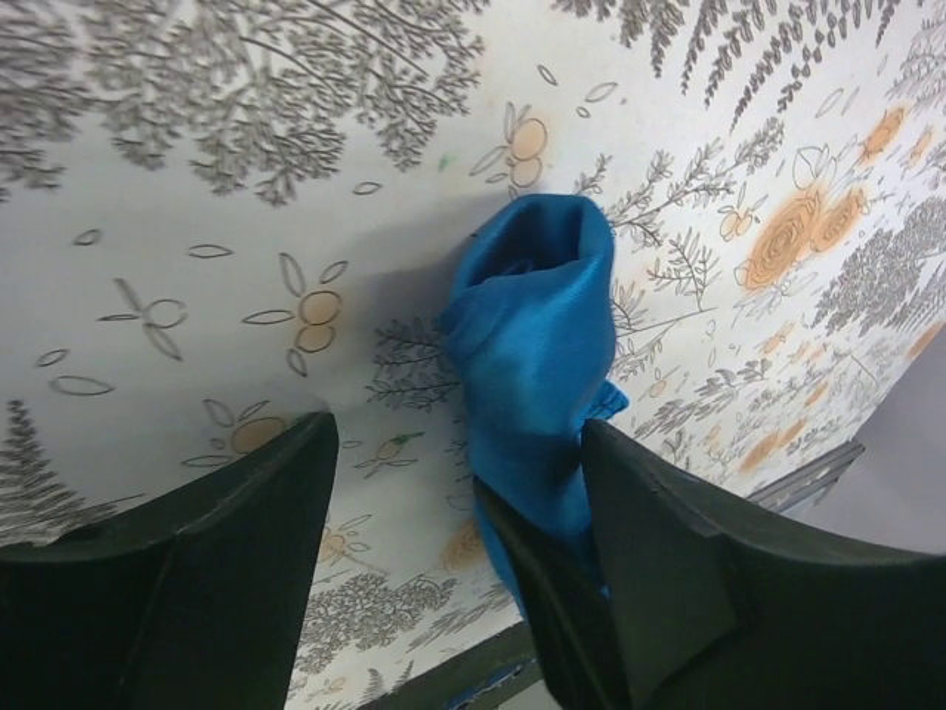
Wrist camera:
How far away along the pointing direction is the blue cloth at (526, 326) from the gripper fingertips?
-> 0.6 cm
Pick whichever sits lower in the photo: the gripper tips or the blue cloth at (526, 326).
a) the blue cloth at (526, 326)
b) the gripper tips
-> b
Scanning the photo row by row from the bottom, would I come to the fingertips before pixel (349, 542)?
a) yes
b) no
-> b
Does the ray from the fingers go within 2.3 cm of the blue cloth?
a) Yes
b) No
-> b
